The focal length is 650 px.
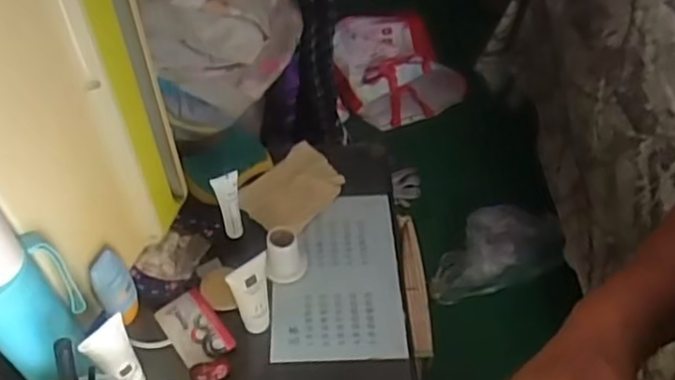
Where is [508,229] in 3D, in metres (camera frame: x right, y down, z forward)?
(0.438, 0.103, 1.730)

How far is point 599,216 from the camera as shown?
51.73 inches

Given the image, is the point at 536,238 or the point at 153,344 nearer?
the point at 153,344

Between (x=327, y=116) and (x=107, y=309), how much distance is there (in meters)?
0.500

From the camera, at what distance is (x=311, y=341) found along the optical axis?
69.6cm

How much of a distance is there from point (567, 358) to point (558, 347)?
1.0cm

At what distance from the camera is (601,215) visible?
1.303 metres

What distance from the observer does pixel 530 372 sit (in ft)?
1.245

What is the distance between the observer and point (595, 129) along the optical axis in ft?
4.341

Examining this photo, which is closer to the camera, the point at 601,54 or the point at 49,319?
the point at 49,319

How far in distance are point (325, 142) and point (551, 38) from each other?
0.725 meters

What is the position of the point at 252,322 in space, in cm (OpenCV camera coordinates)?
(-8.9, 13.6, 67.0)

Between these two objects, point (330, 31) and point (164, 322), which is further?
point (330, 31)

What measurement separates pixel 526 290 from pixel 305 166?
99.5 centimetres

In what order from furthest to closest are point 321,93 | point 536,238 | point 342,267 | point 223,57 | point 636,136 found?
point 536,238 → point 636,136 → point 321,93 → point 342,267 → point 223,57

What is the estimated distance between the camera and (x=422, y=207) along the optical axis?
1.869 m

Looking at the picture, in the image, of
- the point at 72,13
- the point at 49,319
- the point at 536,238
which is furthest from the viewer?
the point at 536,238

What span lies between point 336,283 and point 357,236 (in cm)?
6.6

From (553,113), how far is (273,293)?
1.008m

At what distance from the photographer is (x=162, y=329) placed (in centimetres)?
69.8

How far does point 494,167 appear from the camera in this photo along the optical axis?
1893mm

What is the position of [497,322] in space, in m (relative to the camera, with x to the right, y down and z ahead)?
(0.381, 0.317, 1.603)

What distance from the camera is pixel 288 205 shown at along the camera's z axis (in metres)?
0.809
